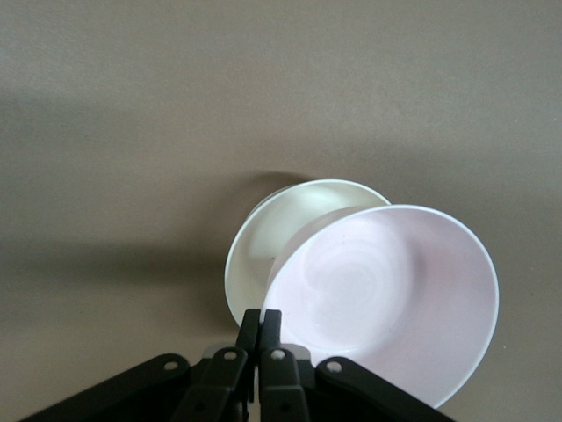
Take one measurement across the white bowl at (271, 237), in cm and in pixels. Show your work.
Physical size ≈ 10.4 cm
Edge pixels: (224, 283), (351, 182)
Size in the image = √((351 − 224)² + (283 − 182)²) = 162 px
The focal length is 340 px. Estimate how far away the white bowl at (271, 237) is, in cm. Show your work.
Depth = focal length × physical size / size in the image = 340 × 10.4 / 162 = 21.8 cm
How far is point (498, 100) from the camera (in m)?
0.241
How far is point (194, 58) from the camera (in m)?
0.195
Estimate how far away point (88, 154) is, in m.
0.197
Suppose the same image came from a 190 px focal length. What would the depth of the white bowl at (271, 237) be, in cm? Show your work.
Depth = focal length × physical size / size in the image = 190 × 10.4 / 162 = 12.2 cm
